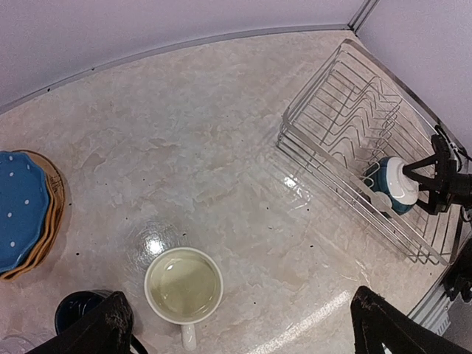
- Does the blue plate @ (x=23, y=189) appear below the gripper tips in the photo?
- No.
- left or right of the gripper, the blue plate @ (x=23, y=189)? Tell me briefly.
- Should be left.
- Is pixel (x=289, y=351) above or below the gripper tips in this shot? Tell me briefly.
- Pixel (x=289, y=351) appears below the gripper tips in the shot.
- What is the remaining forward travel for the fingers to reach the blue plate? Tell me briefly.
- 0.186 m ahead.
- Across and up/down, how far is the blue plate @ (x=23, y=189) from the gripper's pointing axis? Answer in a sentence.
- The gripper should go 0.303 m to the left and 0.054 m down.
